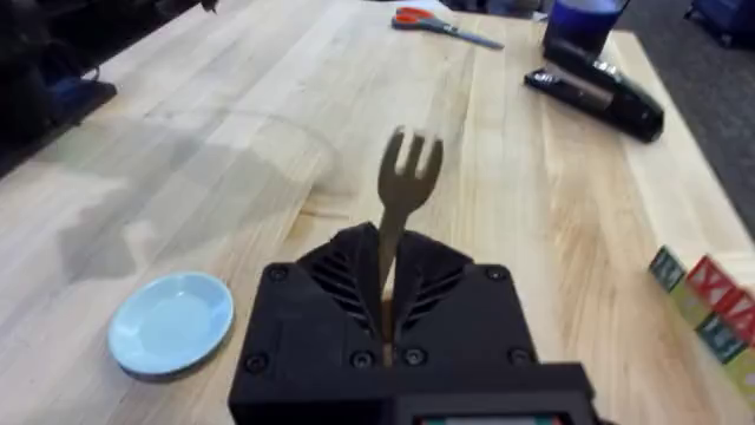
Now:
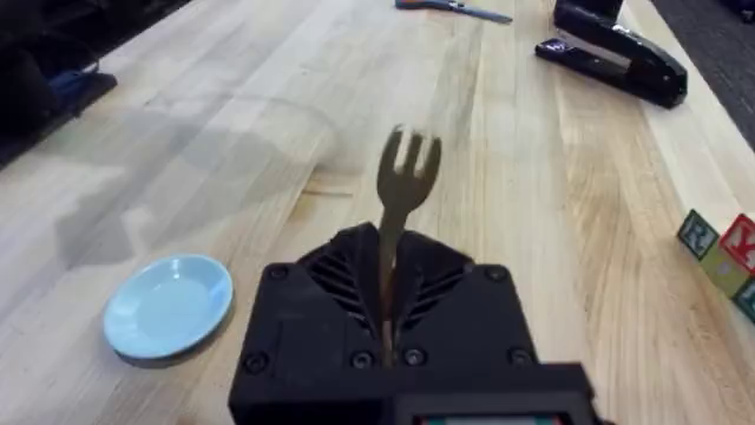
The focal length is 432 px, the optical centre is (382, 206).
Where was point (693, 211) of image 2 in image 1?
[664, 246]
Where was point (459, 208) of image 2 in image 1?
[449, 234]
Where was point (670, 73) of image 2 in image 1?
[648, 111]
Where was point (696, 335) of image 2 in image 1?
[663, 364]
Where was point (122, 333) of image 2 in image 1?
[125, 349]
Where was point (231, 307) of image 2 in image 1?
[232, 326]
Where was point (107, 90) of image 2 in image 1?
[108, 99]
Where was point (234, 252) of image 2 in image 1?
[234, 270]
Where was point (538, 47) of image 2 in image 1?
[527, 77]
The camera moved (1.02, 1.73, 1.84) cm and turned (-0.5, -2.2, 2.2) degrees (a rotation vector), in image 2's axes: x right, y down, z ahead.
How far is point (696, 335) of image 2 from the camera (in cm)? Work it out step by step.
Same point in image 1: (663, 364)
Lens distortion: small
Without the rotation = (663, 364) rotated by (0.5, 2.2, -2.2) degrees = (692, 352)
Shift in y = 352 - 335 = 17 px
Pixels from centre = 352 - 206 = 146 px
Depth = (focal length * move down - pixels from centre * move ahead) / shift = (432 * 1.73 - 146 * 1.84) / 17 = (747.36 - 268.64) / 17 = 478.72 / 17 = 28.2 cm
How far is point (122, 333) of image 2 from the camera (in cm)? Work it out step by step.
Same point in image 1: (125, 349)
Lens distortion: small
Without the rotation = (125, 349) rotated by (0.5, 2.2, -2.2) degrees = (153, 351)
Shift in x = 153 - 122 = 31 px
Pixels from centre = 153 - 382 = -229 px
Depth = (focal length * move right - pixels from centre * move ahead) / shift = (432 * 1.02 - (-229) * 1.84) / 31 = (440.64 - (-421.36)) / 31 = 862 / 31 = 27.8 cm
